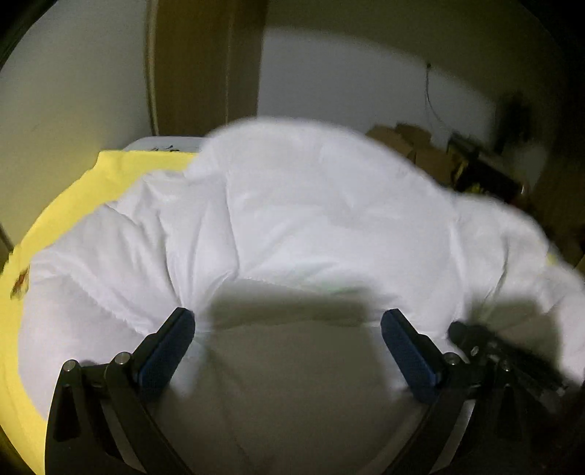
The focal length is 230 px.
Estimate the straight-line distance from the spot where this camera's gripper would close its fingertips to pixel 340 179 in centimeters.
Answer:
12.8

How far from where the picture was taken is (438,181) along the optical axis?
1159mm

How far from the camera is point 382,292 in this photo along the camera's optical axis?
17.6cm

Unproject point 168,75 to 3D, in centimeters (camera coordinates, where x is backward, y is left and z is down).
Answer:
(-52.4, 41.0, -57.4)

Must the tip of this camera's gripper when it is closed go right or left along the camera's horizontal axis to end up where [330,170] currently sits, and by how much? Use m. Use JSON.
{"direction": "right", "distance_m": 0.038}

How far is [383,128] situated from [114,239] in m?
1.47

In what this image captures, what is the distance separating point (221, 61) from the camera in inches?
31.24

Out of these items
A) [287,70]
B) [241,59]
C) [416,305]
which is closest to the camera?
[416,305]

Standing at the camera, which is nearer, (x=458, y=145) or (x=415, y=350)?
(x=415, y=350)

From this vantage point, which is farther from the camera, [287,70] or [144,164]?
[287,70]

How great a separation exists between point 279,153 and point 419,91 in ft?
6.10

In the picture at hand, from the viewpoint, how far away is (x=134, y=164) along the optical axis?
0.34m

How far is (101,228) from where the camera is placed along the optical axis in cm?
17.8

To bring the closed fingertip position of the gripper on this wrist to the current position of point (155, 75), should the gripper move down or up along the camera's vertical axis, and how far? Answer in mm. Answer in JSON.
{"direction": "up", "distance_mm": 566}

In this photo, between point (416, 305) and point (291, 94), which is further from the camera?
point (291, 94)

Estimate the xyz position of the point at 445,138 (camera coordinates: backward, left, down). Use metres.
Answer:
(-1.448, -1.336, -0.915)

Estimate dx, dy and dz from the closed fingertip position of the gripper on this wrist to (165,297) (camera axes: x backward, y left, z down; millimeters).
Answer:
(-30, 100, 7)

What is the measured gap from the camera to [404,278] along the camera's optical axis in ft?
0.59

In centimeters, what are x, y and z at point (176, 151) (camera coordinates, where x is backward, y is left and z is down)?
(-40.2, 23.6, -19.6)

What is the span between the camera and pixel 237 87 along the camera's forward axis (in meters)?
1.07

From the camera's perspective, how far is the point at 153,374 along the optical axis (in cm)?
6.1

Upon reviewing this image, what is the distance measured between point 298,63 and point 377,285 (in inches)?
74.56

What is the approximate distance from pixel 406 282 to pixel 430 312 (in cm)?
3.7

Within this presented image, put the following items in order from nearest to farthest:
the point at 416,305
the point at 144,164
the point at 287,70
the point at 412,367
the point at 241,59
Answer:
the point at 412,367
the point at 416,305
the point at 144,164
the point at 241,59
the point at 287,70

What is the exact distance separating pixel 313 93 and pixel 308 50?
393 mm

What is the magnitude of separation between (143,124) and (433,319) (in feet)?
2.60

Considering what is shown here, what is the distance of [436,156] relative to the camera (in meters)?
1.10
